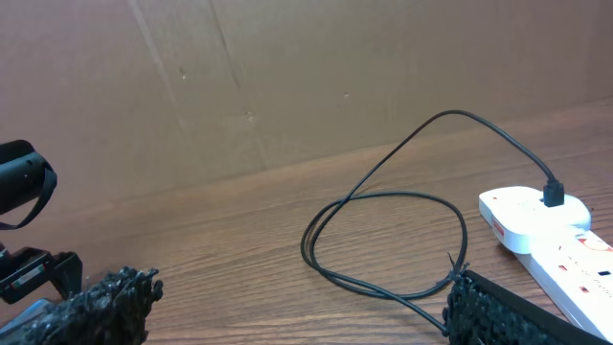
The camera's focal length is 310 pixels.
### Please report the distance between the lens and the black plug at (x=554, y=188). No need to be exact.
26 centimeters

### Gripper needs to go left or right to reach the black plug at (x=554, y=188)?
right

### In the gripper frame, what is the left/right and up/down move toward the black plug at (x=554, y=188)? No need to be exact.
21 centimeters to the right / 5 centimeters down

